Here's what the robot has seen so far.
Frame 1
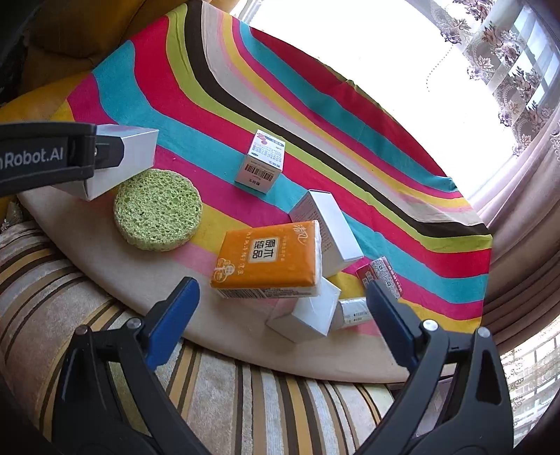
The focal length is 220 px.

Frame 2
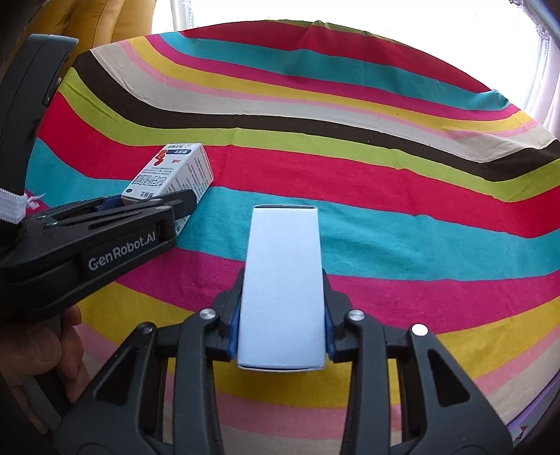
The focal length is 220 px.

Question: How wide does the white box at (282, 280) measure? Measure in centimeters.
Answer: Around 3.4 cm

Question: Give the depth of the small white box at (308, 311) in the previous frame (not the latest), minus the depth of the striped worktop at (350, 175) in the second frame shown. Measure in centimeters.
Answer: -6.2 cm

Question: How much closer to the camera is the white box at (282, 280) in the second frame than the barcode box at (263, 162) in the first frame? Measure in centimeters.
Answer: 12.1 cm

